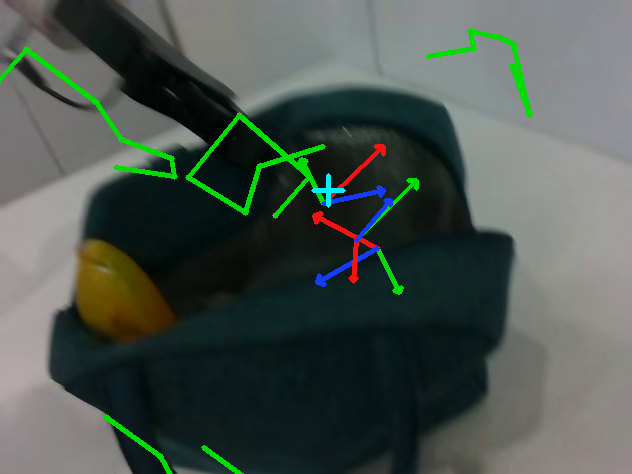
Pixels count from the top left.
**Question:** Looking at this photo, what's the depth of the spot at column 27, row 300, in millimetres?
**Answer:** 563

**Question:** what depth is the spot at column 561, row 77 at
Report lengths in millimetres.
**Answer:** 526

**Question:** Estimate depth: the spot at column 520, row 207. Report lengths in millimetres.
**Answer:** 521

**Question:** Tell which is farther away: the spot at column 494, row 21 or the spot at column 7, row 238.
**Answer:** spot at column 7, row 238

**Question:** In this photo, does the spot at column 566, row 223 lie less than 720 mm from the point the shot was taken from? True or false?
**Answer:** true

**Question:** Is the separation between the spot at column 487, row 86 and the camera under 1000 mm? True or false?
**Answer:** true

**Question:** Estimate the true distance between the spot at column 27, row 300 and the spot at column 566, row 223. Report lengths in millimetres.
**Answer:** 485

